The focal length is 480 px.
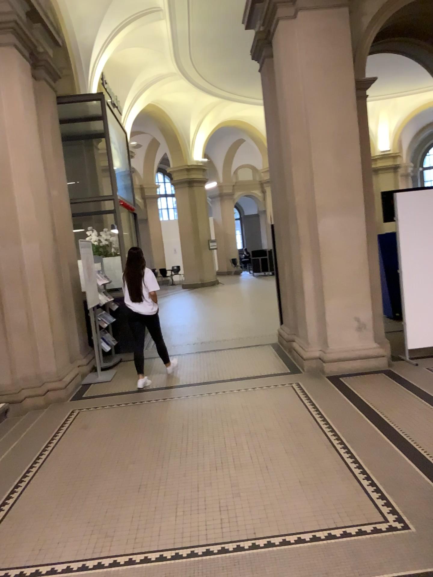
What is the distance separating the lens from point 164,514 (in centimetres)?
287

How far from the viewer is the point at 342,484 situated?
2980 millimetres

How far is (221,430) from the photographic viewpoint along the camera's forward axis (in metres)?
4.03

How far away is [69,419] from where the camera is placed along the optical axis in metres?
4.71

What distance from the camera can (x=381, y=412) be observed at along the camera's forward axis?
404 cm

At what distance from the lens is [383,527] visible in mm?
2516

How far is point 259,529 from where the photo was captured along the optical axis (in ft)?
8.60

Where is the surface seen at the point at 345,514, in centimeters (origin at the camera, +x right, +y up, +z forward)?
(71, -126, 268)

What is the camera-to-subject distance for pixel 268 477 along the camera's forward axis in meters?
3.16

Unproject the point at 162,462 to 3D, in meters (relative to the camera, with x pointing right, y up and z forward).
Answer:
(-0.41, -1.29, 3.56)

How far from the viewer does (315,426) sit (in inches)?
155

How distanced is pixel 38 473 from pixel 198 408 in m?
1.56

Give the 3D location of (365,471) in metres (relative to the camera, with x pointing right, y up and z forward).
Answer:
(0.95, -1.19, 3.11)

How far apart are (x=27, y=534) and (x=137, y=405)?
2.11 meters

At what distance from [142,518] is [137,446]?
1.07 m
